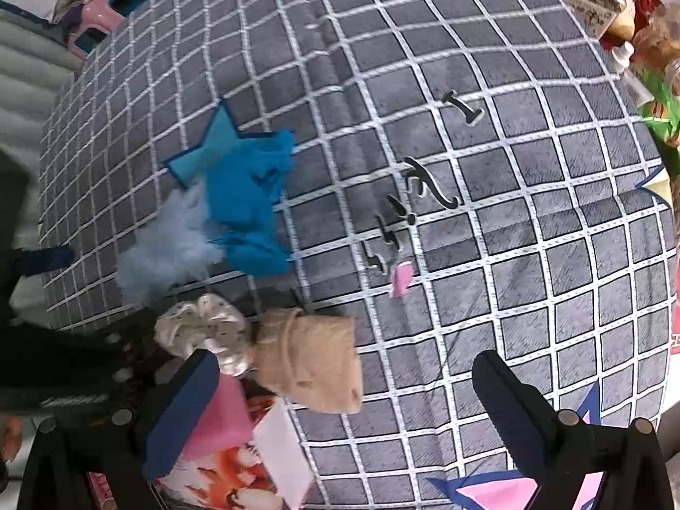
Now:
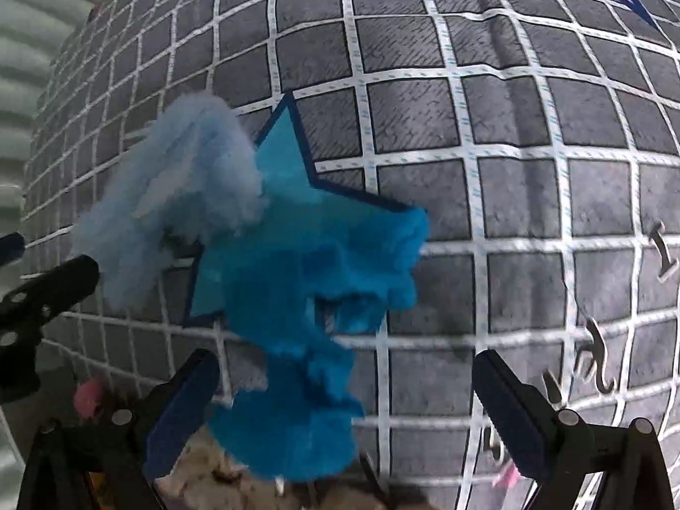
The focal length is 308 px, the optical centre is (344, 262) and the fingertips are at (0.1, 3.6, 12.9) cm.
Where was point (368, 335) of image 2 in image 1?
[277, 204]
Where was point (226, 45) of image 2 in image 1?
[184, 79]
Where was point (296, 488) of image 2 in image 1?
[251, 324]
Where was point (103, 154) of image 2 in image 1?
[114, 162]
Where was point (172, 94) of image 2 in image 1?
[157, 115]
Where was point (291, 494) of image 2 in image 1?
[248, 328]
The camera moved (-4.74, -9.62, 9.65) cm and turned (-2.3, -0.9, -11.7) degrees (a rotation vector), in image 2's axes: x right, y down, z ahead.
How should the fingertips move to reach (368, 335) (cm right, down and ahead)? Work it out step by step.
Same point in image 1: (277, 204)
Lens distortion: small
With the camera's turn undone = (277, 204) rotated by (2.3, 0.9, 11.7) degrees = (296, 179)
Shift in y = 179 - 335 = -156 px
Pixels from centre = 179 - 262 = -83 px
Depth = (focal length * move down - pixels from centre * move ahead) / shift = (308 * (-9.62) - (-83) * 9.65) / (-156) = (-2962.96 - (-800.95)) / (-156) = -2162.01 / (-156) = 13.9 cm
Right of the camera = (x - centre x) * depth / focal length = (368 - 344) * 13.9 / 308 = 1.1 cm
Down from the camera = (y - centre y) * depth / focal length = (335 - 262) * 13.9 / 308 = 3.3 cm
From the fingertips = (right, down, depth) - fingertips = (1.1, 3.3, 13.9) - (0.1, 3.6, 12.9) = (1.0, -0.3, 1.0) cm
Would closing now pinch that exact spot? maybe
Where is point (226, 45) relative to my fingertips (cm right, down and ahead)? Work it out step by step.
Same point in image 1: (184, 79)
Lens distortion: too large to triangulate
Estimated depth ~ 14.2 cm
Right of the camera ~ -7.2 cm
Down from the camera ~ -13.2 cm
From the fingertips = (right, down, depth) - fingertips = (-7.2, -13.2, 14.2) - (0.1, 3.6, 12.9) = (-7.3, -16.8, 1.3) cm
Would closing now pinch that exact spot? no
